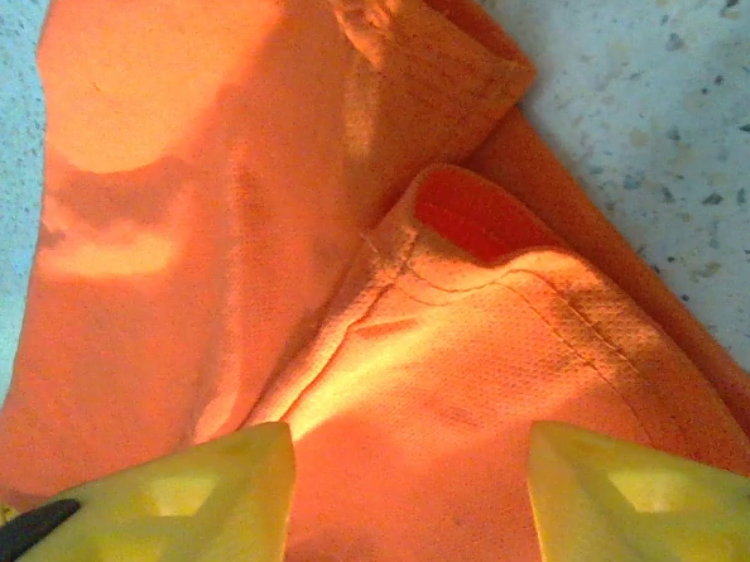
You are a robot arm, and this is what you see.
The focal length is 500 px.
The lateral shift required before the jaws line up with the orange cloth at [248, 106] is four centimetres to the left.
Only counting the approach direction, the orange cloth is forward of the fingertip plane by six centimetres.
